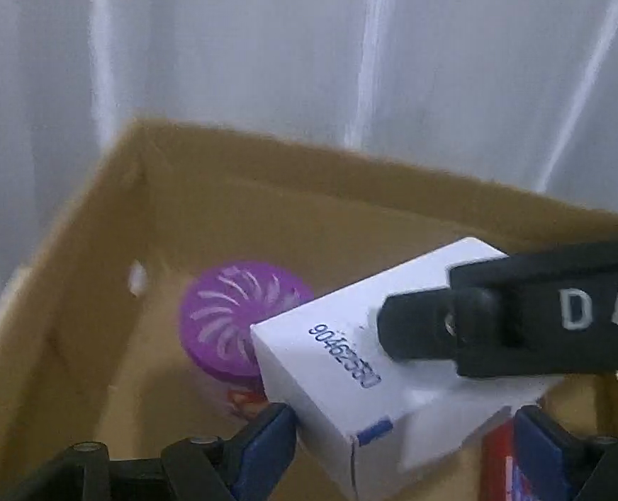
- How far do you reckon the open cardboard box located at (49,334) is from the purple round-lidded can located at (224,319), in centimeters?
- My estimate is 7.3 cm.
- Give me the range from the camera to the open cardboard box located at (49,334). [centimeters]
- I'd say 18.8 cm.
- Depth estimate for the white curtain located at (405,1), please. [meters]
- The white curtain located at (405,1) sits about 0.260 m away.
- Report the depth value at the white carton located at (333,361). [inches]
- The white carton located at (333,361) sits about 5.0 in away.
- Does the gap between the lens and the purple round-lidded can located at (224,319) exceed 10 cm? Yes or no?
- Yes
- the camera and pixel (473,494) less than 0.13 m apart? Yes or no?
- No
